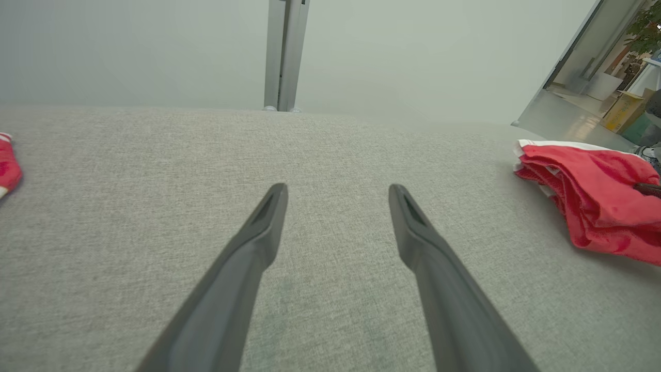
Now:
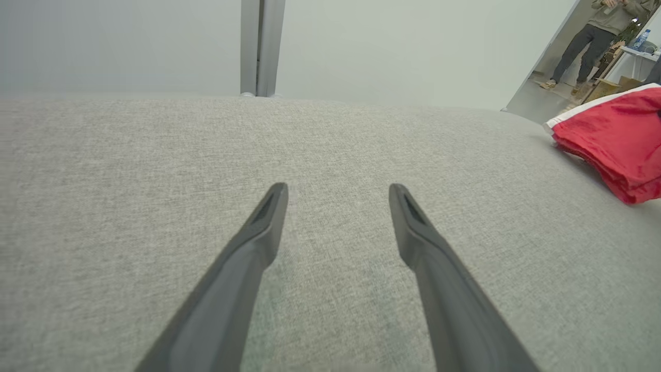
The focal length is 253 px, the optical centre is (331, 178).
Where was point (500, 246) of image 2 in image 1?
[472, 235]
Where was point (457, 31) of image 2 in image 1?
[465, 48]
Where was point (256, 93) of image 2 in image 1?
[277, 106]
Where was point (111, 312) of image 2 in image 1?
[188, 256]
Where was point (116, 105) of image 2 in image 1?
[173, 118]
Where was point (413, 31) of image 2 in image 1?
[423, 49]
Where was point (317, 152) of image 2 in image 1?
[328, 158]
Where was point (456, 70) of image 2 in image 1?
[465, 84]
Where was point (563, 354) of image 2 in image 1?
[512, 315]
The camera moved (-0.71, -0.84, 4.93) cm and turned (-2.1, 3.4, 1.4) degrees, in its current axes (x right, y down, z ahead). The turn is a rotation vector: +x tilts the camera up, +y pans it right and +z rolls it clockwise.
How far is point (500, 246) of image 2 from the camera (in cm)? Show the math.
Same point in image 1: (472, 235)
Lens distortion: small
Without the rotation = (472, 235) rotated by (2.1, -3.4, -1.4) degrees = (453, 221)
Disparity in x = 453 - 500 = -47 px
Pixels from centre = 453 - 331 = 122 px
Depth = (focal length * move right - pixels from centre * move ahead) / disparity = (253 * (-0.71) - 122 * 4.93) / (-47) = (-179.63 - 601.46) / (-47) = -781.09 / (-47) = 16.6 cm
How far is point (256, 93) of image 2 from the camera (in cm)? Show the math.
Same point in image 1: (277, 106)
Lens distortion: small
Without the rotation = (277, 106) rotated by (2.1, -3.4, -1.4) degrees = (258, 96)
Disparity in y = 96 - 93 = 3 px, too small to triangulate
Depth by eye ≈ 56.0 cm
